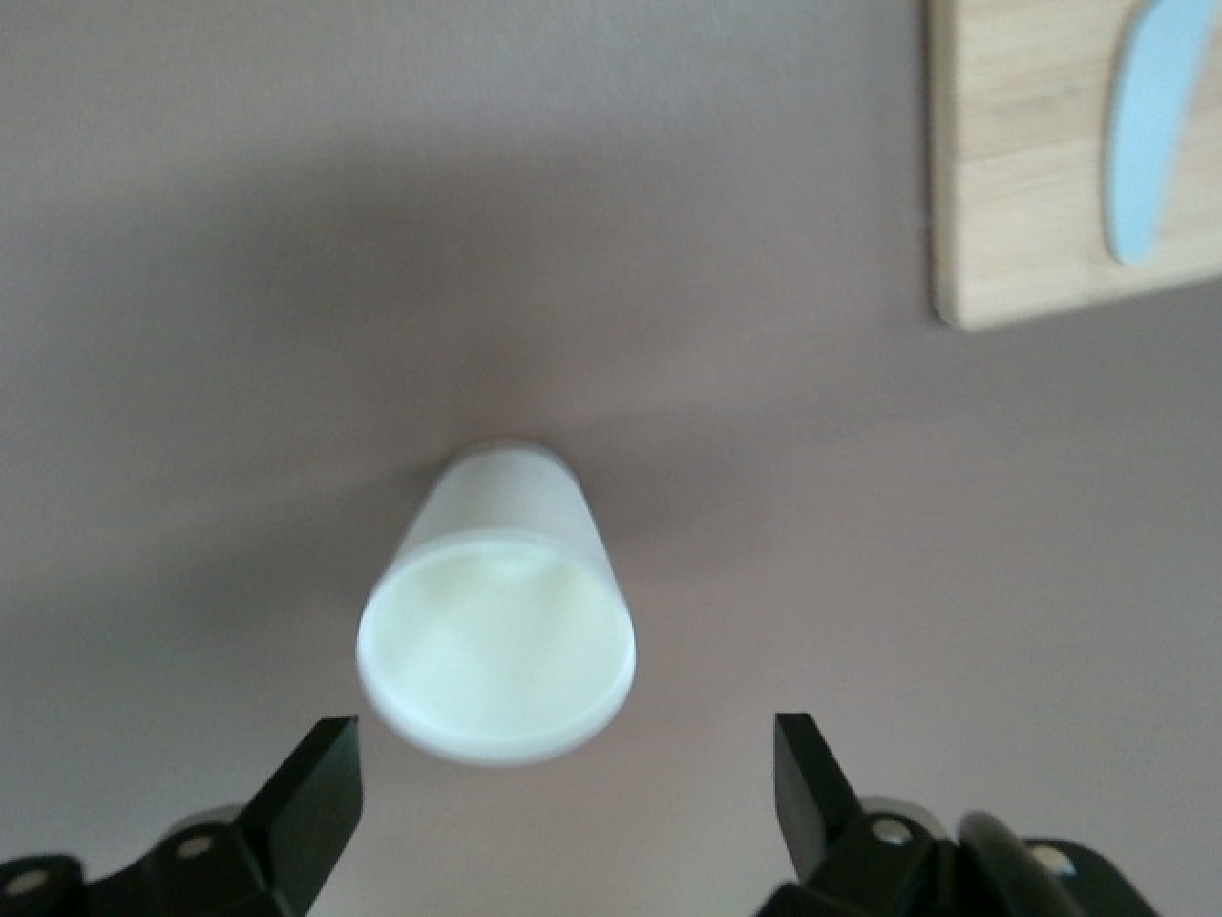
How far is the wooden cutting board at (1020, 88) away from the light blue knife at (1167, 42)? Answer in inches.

1.7 inches

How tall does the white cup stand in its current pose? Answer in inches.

3.0 inches

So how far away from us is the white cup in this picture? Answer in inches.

10.3 inches

